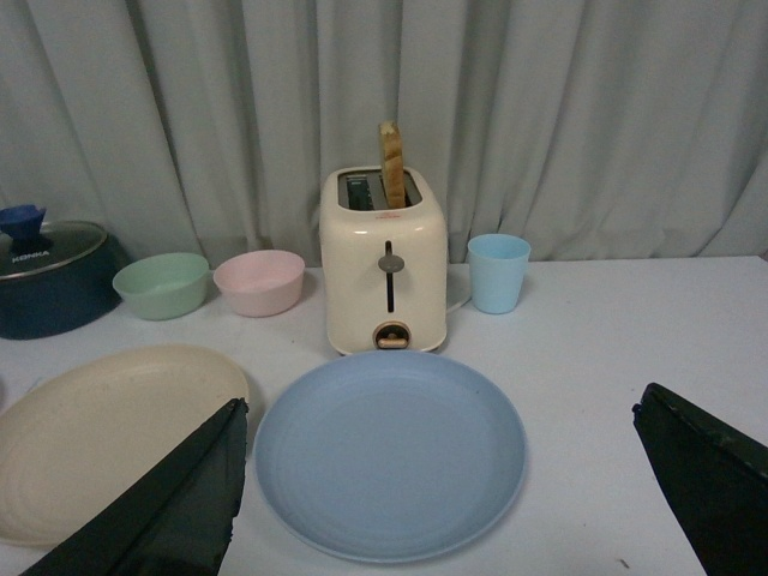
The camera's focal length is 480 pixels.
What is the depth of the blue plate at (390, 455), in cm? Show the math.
Physical size ≈ 22.0 cm
Edges: (255, 457), (526, 457)
Size in the image = 526 - 255 = 271 px
Distance = focal length × physical size / size in the image = 480 × 22.0 / 271 = 39.0 cm
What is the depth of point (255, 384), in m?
0.50
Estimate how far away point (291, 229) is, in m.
0.68
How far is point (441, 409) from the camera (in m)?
0.45
